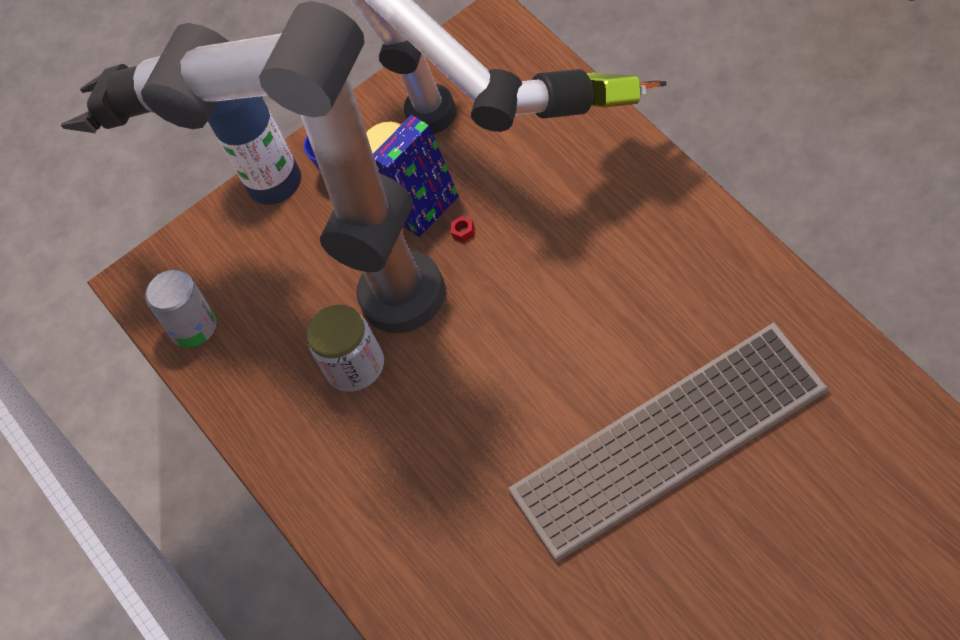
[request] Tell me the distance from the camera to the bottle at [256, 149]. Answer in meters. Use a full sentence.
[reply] The estimated depth of the bottle at [256, 149] from the camera is 3.13 meters.
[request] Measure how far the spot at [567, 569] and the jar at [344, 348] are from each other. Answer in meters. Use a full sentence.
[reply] From the spot at [567, 569] to the jar at [344, 348] it is 0.45 meters.
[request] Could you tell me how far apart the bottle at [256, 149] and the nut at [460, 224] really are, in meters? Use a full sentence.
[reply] Taking depth into account, the bottle at [256, 149] and the nut at [460, 224] are 0.32 meters apart.
